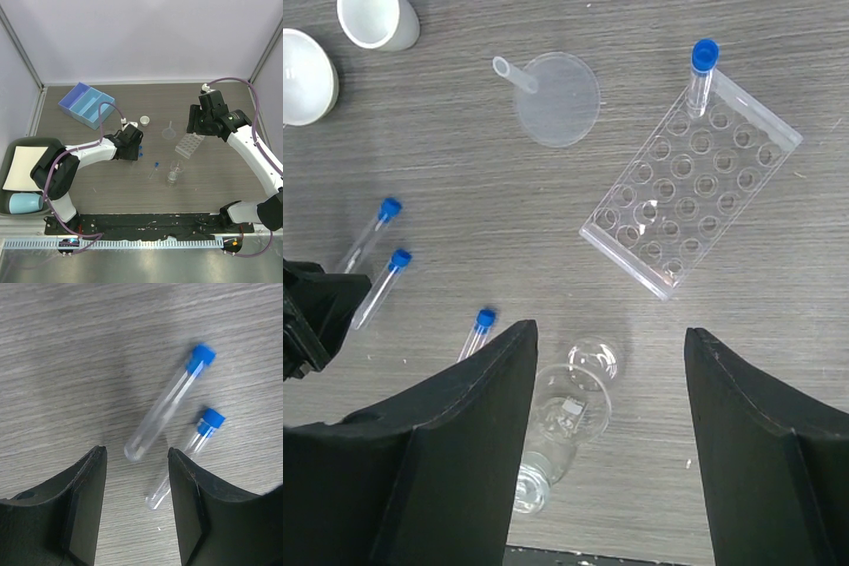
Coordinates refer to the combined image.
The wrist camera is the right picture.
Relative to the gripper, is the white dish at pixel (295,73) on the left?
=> yes
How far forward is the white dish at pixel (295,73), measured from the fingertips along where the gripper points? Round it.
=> The white dish at pixel (295,73): 25 cm.
